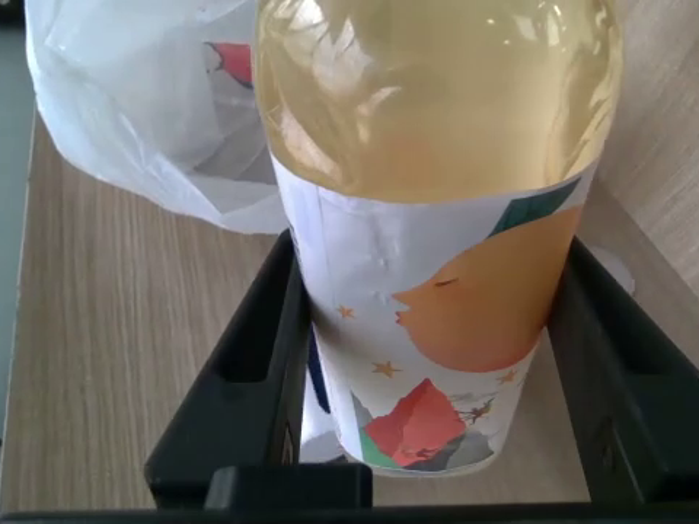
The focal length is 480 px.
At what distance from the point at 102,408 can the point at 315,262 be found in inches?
6.83

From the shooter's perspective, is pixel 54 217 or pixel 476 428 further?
pixel 54 217

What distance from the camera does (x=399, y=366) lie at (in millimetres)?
108

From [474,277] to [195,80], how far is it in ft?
1.079

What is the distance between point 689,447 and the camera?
67 mm

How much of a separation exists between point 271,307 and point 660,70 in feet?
1.242

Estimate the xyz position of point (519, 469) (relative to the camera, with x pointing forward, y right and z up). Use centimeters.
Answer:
(24.7, 9.0, -11.0)

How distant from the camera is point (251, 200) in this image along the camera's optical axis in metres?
0.269

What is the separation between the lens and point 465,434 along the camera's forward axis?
4.97 inches

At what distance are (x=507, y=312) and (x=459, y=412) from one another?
3.5 centimetres

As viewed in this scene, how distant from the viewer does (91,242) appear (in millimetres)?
275

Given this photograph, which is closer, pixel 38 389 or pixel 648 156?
pixel 38 389

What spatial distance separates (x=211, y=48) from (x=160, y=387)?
0.815 feet

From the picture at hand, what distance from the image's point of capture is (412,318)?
9.7 cm

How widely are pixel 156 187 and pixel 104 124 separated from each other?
39 millimetres

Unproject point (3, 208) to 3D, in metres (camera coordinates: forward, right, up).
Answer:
(1.129, -0.786, 0.121)

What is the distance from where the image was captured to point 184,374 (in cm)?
23.9

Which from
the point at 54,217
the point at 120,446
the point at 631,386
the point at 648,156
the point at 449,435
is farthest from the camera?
the point at 648,156

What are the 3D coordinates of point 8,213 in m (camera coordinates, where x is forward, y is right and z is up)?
(1.127, -0.774, 0.111)

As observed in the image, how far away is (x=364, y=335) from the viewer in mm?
104

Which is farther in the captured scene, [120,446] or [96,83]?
[96,83]

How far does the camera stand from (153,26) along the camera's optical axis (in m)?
0.320

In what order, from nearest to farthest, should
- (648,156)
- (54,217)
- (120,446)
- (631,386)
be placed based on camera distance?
(631,386), (120,446), (54,217), (648,156)
